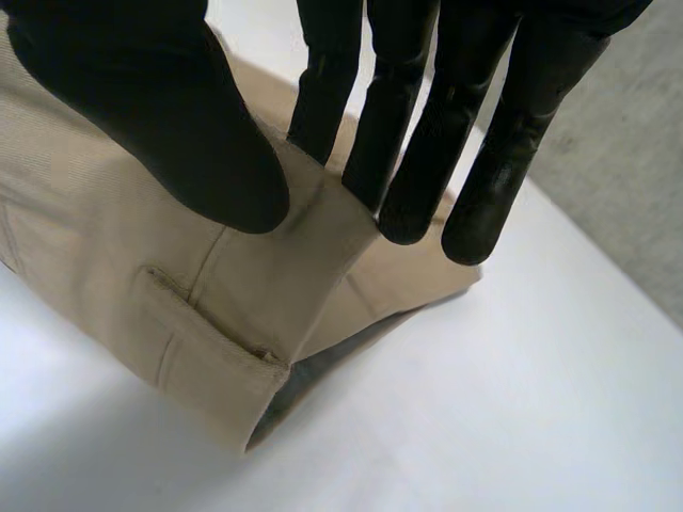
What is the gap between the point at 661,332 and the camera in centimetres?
57.4

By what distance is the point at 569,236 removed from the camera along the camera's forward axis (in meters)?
0.613

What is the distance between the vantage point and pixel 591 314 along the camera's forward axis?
0.535m

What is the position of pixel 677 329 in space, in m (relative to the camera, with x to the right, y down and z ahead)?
(0.484, 0.109, 0.594)

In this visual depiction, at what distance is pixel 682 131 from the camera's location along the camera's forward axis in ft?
1.744

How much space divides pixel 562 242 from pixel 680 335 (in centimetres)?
21.0

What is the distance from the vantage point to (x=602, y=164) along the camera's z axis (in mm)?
595

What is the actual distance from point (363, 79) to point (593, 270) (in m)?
0.426

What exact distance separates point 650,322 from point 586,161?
0.242m

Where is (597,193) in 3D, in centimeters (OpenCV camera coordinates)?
(37.9, -8.6, 61.0)

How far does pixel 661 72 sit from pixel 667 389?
397mm

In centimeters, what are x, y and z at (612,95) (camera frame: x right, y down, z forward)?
(37.2, -21.3, 56.4)

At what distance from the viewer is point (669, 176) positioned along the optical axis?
1.814ft

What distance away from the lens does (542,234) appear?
587 millimetres

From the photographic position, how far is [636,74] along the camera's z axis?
0.541 metres

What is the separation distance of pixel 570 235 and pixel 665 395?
234mm

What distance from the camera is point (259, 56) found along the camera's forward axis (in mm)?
521

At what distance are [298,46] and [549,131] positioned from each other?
15.18 inches
